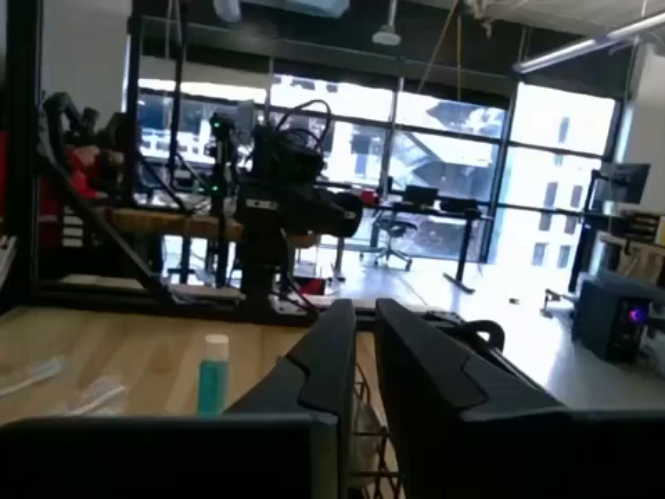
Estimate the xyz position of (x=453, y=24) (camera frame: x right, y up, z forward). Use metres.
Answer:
(1.180, 2.192, 4.345)

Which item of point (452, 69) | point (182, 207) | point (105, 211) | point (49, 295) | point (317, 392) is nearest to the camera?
point (317, 392)

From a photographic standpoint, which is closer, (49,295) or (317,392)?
(317,392)

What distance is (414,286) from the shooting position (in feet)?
13.458

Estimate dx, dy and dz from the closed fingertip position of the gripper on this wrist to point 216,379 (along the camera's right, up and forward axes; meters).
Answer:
(-0.122, -0.109, 0.329)

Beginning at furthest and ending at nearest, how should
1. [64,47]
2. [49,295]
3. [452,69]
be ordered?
[452,69] > [64,47] > [49,295]

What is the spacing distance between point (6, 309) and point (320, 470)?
78.0 cm

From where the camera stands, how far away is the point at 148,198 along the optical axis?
1.923m

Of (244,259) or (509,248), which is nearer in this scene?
(244,259)

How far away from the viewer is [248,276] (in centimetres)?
72.4

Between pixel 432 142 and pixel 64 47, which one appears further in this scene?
pixel 432 142

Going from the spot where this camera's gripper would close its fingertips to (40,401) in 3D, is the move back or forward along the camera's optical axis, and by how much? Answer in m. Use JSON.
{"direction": "forward", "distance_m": 0.335}

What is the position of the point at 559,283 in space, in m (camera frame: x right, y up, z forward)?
(2.281, -0.341, 4.535)

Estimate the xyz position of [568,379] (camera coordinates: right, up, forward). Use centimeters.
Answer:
(140.1, -76.8, 267.0)

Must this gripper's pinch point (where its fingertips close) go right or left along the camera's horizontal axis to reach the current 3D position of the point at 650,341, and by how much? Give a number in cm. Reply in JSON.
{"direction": "right", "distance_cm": 222.8}

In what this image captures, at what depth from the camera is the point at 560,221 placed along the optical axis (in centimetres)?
477.1

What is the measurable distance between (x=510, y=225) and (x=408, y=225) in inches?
49.09

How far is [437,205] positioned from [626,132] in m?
2.230

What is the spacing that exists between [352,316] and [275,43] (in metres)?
4.577

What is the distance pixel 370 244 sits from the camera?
14.344ft

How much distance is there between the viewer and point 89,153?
1811 mm

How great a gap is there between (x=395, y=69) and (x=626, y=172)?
2.232 metres

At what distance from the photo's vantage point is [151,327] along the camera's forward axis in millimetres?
660

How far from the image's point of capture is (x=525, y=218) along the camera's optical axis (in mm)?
4759

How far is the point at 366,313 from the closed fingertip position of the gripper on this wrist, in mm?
692

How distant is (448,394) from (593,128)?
5.557 metres

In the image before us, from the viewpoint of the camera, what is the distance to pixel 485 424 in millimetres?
52
